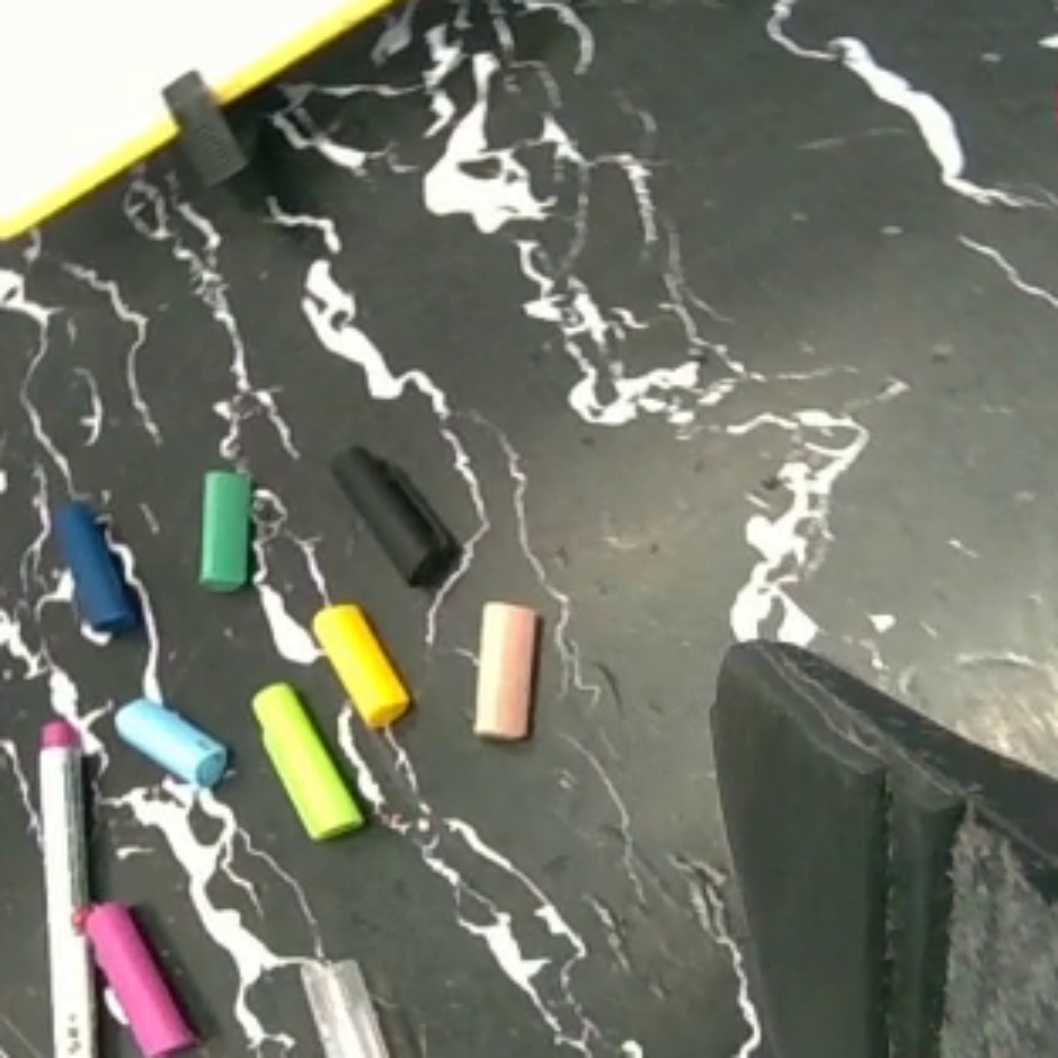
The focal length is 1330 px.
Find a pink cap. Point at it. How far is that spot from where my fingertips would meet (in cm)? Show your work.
Where the fingertips would meet: at (322, 666), depth ≈ 14.9 cm
Pink cap: at (116, 944), depth ≈ 33.5 cm
Forward = object depth - fingertip depth = 33.5 - 14.9 = 18.6 cm
Right of the fingertips ≈ -6.2 cm
Down from the fingertips ≈ 9.1 cm
Distance = sqrt(forward^2 + right^2 + down^2) = sqrt(18.6^2 + (-6.2)^2 + 9.1^2) = 21.6 cm
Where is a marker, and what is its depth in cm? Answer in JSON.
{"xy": [59, 741], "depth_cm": 36.4}
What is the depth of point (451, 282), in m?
0.35
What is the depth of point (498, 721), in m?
0.30
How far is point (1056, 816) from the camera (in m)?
0.09
